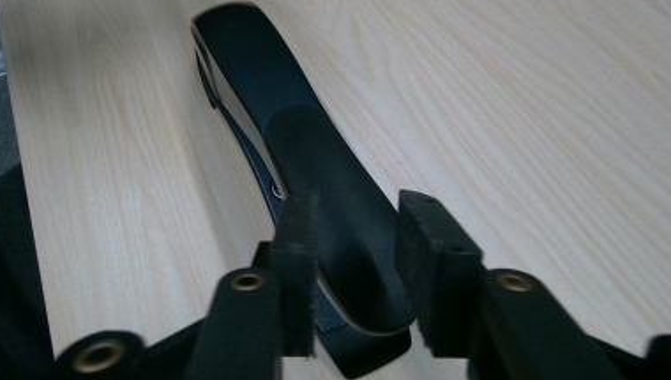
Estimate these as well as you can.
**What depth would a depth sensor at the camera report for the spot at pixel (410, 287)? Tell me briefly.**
The camera is 9.0 cm from the spot at pixel (410, 287).

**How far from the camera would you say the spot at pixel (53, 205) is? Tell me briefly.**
It's about 23.1 cm away.

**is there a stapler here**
Yes

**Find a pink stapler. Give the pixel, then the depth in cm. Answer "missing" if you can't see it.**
missing

